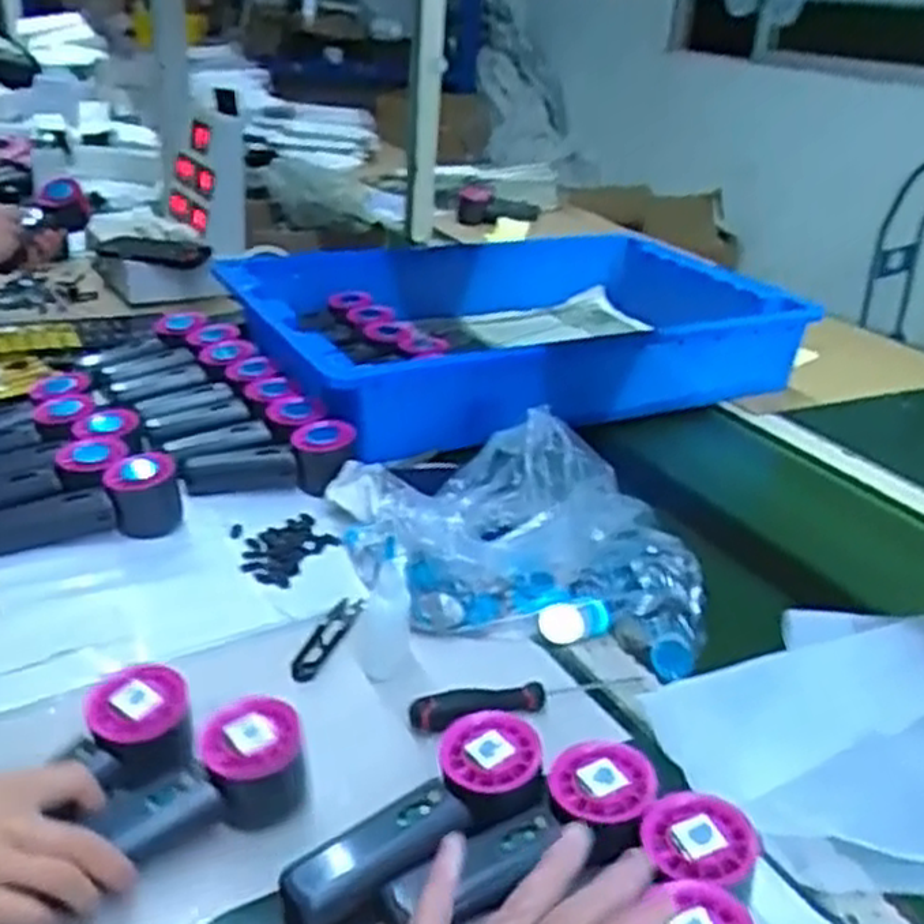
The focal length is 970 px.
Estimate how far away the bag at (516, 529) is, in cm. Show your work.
Endpoints: (328, 495), (702, 572)
Real size ≈ 30.4 cm
Size in pixels = √((702 - 328)² + (572 - 495)²) = 382 px
Distance = focal length × real size / size in pixels = 970 × 30.4 / 382 = 77.2 cm
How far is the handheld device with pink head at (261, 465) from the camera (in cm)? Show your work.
Endpoints: (186, 488), (356, 438)
Real size ≈ 16.1 cm
Size in pixels = √((356 - 186)² + (488 - 438)²) = 177 px
Distance = focal length × real size / size in pixels = 970 × 16.1 / 177 = 88.2 cm
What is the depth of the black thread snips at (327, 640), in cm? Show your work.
Endpoints: (358, 599), (296, 682)
Real size ≈ 7.5 cm
Size in pixels = √((358 - 296)² + (682 - 599)²) = 104 px
Distance = focal length × real size / size in pixels = 970 × 7.5 / 104 = 70.0 cm
